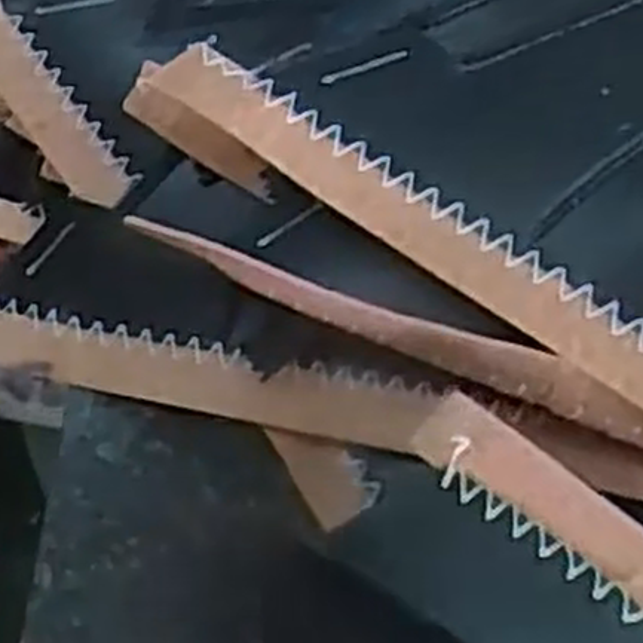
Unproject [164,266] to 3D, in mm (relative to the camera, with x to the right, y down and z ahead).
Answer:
(-42, -14, 310)

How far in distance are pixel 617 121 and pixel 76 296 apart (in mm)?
145

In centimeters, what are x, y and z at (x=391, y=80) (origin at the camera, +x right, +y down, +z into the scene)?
(1.7, -5.8, 28.3)

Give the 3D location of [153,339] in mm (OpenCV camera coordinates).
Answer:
(-44, 5, 312)

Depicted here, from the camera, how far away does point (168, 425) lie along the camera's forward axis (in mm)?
313

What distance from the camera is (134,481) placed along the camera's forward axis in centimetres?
30.2

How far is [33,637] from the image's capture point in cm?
27.7

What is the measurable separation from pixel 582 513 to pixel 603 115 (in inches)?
3.60

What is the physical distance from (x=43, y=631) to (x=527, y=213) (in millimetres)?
148

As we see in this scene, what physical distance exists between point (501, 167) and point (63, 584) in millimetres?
142

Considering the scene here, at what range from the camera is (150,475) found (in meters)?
0.30

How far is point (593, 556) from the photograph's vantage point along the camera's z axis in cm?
24.7

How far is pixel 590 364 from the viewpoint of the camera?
0.878ft

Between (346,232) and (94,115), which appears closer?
(346,232)

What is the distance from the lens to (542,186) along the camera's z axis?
277 millimetres

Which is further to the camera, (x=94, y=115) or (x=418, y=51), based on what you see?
(x=94, y=115)

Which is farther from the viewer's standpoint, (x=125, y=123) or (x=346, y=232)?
(x=125, y=123)

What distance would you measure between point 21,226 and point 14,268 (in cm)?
1.2

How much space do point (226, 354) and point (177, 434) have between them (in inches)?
1.01

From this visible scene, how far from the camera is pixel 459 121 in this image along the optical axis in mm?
281

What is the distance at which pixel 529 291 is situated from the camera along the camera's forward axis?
0.27 metres
